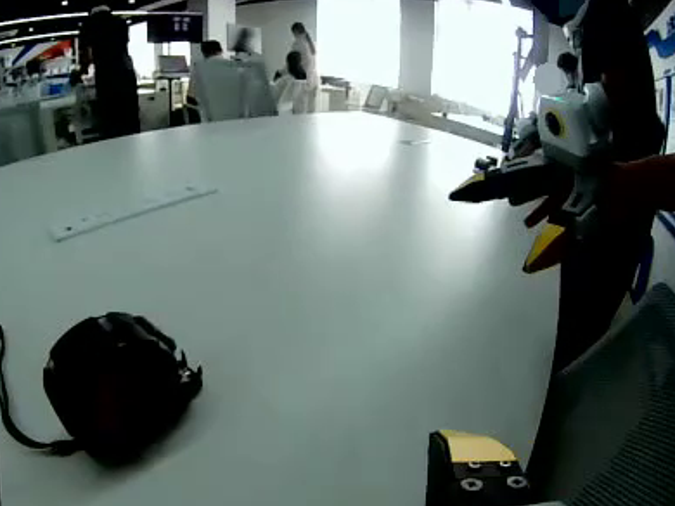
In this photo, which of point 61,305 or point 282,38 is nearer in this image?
point 61,305

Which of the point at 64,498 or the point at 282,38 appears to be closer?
the point at 64,498

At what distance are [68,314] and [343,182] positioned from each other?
0.555m

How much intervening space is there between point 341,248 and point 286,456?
0.299m

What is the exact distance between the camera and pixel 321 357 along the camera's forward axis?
301 mm

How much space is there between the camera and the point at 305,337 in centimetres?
32.1

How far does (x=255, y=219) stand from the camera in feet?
1.691

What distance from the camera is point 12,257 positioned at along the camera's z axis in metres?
0.331

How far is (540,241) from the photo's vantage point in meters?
0.288

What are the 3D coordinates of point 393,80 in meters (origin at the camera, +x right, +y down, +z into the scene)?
(0.996, -2.586, 5.195)

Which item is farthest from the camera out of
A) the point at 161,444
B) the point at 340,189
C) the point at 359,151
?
the point at 359,151

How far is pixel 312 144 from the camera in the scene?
982 mm

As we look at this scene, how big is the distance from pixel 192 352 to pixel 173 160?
1.955ft

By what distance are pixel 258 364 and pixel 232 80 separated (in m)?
1.624

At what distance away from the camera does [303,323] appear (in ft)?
1.103

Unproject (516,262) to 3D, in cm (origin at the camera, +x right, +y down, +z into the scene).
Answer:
(28.6, 1.3, 53.1)

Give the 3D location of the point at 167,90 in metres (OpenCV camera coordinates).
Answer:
(-1.954, -2.008, 3.808)

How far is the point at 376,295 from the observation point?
1.295 feet

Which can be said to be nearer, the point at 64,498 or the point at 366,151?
the point at 64,498

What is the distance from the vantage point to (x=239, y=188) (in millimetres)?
624

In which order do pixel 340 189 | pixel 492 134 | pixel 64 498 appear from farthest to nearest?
pixel 492 134 → pixel 340 189 → pixel 64 498

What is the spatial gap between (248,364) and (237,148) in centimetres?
71.9

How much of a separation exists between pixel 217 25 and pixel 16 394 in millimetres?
6566
